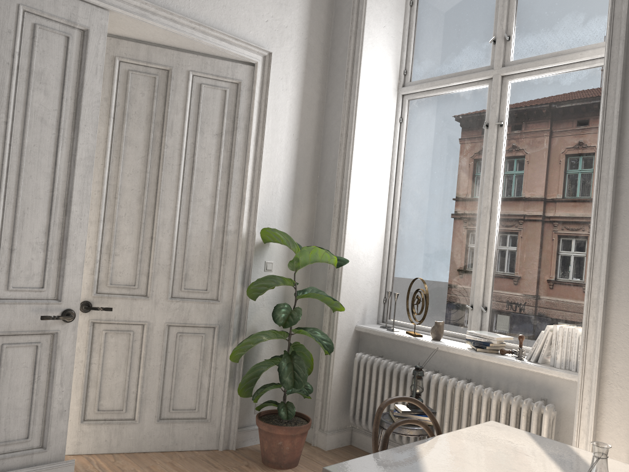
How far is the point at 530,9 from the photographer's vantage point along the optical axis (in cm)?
375

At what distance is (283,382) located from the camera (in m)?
3.58

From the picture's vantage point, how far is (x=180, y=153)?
3.82 meters

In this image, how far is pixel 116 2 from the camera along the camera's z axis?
327cm

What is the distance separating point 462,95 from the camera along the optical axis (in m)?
4.10

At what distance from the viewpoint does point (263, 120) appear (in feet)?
13.1

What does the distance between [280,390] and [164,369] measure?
3.12 ft

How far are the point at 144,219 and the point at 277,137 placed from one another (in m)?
1.16

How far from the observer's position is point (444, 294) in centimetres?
408

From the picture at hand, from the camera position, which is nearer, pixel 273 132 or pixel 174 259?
pixel 174 259

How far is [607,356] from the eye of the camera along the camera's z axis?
108 inches

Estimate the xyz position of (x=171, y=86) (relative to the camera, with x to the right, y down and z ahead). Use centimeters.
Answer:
(-99, -107, 379)

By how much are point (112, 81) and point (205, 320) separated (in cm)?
175

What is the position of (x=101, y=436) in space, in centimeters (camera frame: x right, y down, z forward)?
(-143, 131, 367)

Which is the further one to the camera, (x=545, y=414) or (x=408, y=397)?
(x=545, y=414)

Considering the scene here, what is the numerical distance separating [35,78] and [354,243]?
2.40 metres

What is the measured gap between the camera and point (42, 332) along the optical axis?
10.2ft

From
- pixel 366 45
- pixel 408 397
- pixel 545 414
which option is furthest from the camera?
pixel 366 45

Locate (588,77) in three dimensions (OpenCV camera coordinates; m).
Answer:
(1.73, -1.02, 3.43)

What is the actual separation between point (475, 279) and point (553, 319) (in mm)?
585

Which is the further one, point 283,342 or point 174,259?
point 283,342

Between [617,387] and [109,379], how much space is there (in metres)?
3.07

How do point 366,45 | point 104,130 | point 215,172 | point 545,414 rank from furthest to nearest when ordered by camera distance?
point 366,45 > point 215,172 > point 104,130 > point 545,414
